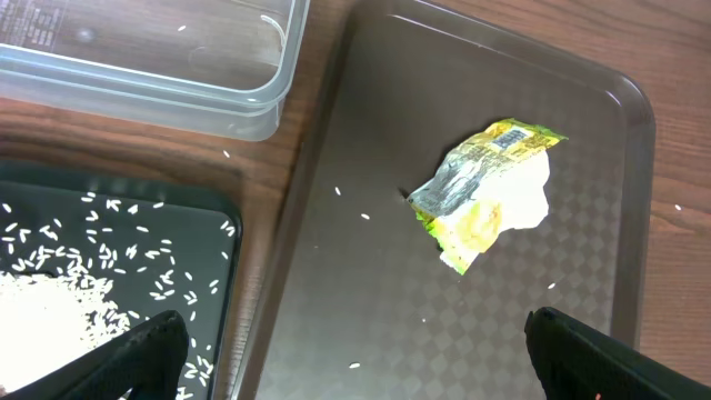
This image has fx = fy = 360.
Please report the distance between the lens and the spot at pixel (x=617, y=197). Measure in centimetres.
32.4 cm.
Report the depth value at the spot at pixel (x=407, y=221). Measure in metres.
0.284 m.
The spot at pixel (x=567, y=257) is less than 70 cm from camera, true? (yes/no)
Yes.
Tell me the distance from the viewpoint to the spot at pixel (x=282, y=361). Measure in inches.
9.9 in.
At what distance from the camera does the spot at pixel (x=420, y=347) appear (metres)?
0.271 m.
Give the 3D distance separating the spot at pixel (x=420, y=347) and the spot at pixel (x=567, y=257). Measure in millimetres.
149 mm.
